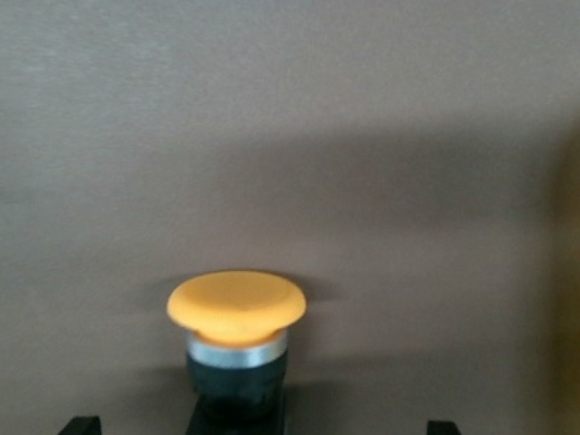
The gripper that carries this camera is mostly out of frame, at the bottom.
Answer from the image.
Prompt: Up or down, in the image from the gripper's camera, to point the fingers at the orange-yellow cap @ 237,305? Reply in plain English.
Response: I'd say up.

Prompt: lateral offset of the orange-yellow cap @ 237,305 from the gripper fingers? Reply in plain English.
Response: Maybe 0.9 cm to the left.

